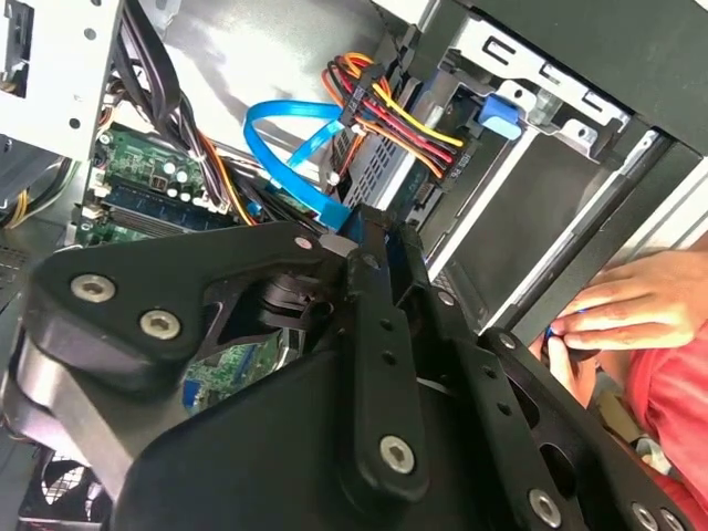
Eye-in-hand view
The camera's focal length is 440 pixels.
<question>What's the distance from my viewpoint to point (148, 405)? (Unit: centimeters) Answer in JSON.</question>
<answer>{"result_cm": 6.7}</answer>
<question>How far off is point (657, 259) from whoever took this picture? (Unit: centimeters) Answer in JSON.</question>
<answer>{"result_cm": 42.9}</answer>
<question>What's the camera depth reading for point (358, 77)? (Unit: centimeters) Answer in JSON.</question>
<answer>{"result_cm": 16.9}</answer>
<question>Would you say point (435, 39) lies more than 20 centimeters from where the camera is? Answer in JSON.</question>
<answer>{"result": false}</answer>
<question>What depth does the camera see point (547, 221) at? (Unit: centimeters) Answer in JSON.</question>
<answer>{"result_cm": 23.0}</answer>
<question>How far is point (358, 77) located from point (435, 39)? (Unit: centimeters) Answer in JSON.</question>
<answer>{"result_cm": 3.5}</answer>
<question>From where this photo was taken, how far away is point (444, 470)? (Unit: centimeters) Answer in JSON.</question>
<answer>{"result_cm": 7.2}</answer>
